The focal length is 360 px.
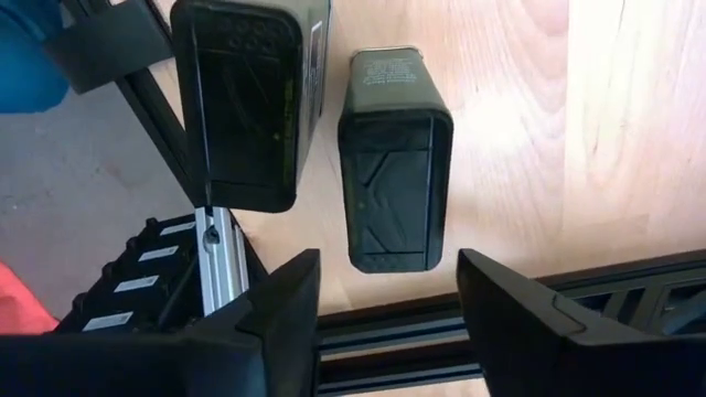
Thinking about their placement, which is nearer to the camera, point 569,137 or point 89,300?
point 569,137

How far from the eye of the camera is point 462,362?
0.256 meters

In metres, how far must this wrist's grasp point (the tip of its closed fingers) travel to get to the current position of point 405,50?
0.098

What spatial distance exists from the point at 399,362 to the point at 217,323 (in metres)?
0.233

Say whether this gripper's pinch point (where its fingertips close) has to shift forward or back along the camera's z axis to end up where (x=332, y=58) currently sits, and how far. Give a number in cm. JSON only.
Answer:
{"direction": "forward", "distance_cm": 5.4}

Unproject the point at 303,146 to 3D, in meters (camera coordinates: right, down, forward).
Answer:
(-0.016, -0.017, 0.113)

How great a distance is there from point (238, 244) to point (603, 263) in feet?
0.751

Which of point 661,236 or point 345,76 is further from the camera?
point 661,236

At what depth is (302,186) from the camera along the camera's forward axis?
0.202 m

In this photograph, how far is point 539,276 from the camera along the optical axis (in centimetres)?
23.1

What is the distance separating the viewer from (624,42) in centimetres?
15.5

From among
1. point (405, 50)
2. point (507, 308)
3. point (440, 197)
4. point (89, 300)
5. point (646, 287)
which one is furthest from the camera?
point (89, 300)

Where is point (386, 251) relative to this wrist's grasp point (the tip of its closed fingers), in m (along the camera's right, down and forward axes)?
(0.000, -0.001, 0.008)

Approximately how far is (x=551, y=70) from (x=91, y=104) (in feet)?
4.130

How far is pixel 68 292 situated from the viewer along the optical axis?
1.542 metres

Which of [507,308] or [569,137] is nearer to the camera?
[507,308]

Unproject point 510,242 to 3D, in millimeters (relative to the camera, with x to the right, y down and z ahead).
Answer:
(95, 26, 217)

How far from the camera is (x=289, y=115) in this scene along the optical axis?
0.096m

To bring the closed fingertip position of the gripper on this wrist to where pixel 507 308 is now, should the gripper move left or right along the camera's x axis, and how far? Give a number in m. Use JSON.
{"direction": "right", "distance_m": 0.022}

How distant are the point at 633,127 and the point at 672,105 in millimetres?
17

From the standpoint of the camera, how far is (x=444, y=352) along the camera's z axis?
0.258 metres

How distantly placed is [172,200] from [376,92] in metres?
1.293

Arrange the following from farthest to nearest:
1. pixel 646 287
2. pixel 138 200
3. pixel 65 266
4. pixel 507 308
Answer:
pixel 65 266 → pixel 138 200 → pixel 646 287 → pixel 507 308

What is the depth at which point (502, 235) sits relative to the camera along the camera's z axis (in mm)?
215

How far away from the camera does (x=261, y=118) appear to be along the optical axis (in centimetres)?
9.6

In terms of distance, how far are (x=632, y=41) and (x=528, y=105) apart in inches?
1.86

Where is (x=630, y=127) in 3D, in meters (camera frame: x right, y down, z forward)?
(0.137, -0.036, 0.175)
